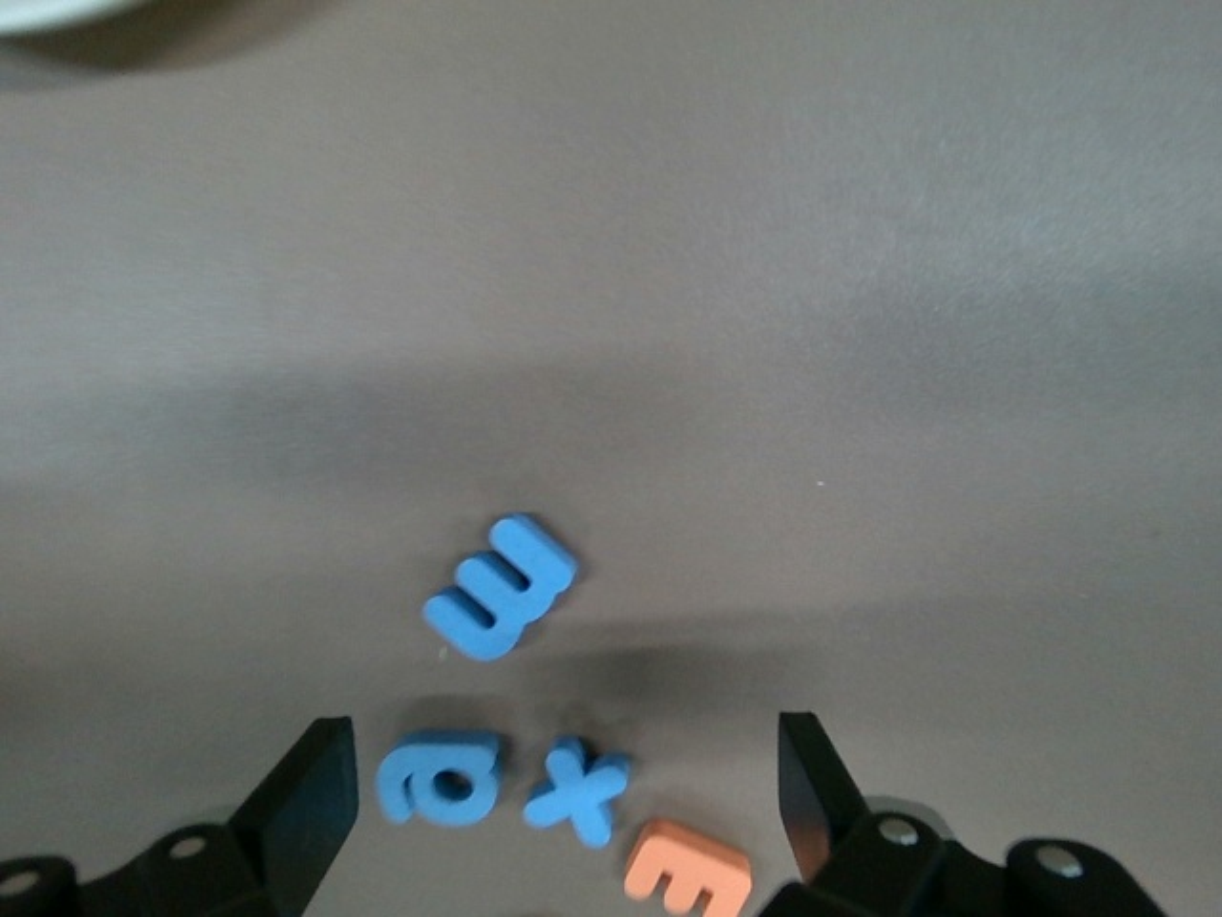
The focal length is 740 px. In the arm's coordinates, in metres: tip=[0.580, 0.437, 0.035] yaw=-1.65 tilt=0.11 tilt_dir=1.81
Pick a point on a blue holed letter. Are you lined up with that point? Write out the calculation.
Blue holed letter: pixel (440, 774)
Where the gripper would land: (587, 666)
Gap right in the picture ≈ -0.041 m
Gap up in the picture ≈ -0.030 m
Picture right, in the arm's axes = (cos(yaw), sin(yaw)) = (cos(-1.65), sin(-1.65)) = (-0.079, -0.997)
Picture up, in the arm's axes = (-sin(yaw), cos(yaw)) = (0.997, -0.079)
Move = gap right × picture right + gap up × picture up = -0.041 × (-0.079, -0.997) + (-0.030) × (0.997, -0.079) = (-0.027, 0.043) m
New position = tip + move = (0.580, 0.437) + (-0.027, 0.043) = (0.553, 0.480) m
Length of the move = √((-0.027)² + 0.043²) = 0.051 m
Lined up (within 0.02 m)? 0.051 ≥ 0.02, so no
